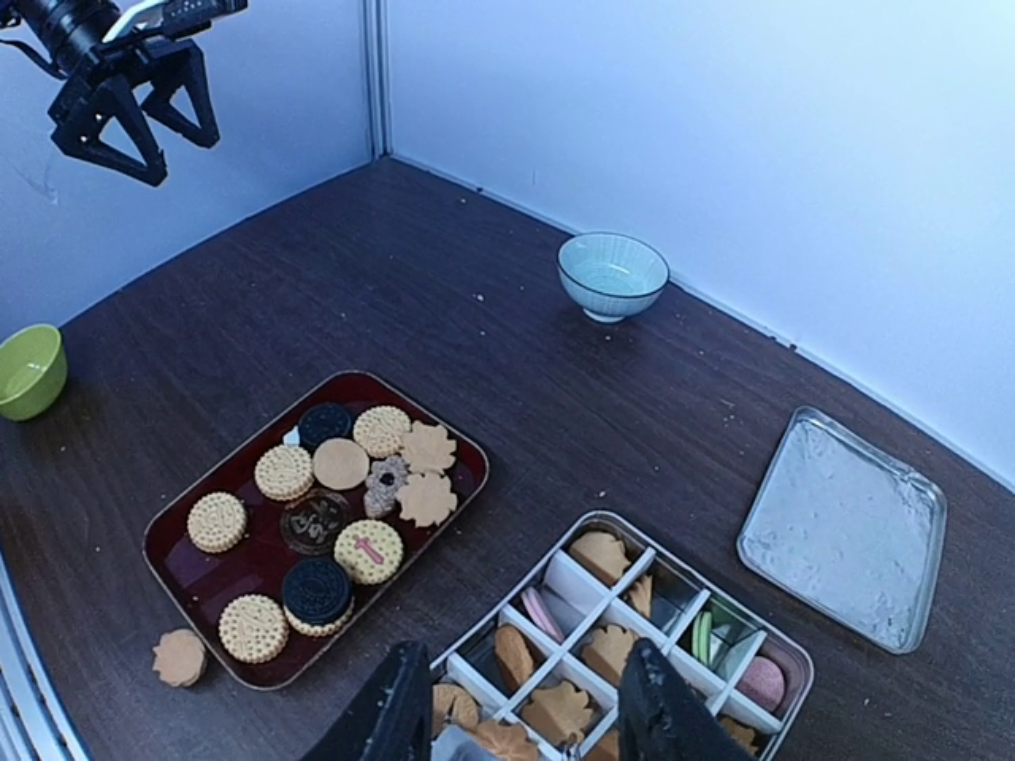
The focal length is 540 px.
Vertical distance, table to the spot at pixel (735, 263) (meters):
0.042
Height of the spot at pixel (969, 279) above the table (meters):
0.161
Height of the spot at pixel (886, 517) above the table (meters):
0.000
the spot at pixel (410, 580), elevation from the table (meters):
0.000
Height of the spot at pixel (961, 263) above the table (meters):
0.171
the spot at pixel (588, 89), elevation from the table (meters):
0.177
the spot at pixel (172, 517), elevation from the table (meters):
0.015
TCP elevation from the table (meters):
0.245
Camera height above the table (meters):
0.349
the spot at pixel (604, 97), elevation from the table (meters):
0.173
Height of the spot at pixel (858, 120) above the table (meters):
0.250
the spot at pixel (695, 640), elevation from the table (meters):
0.044
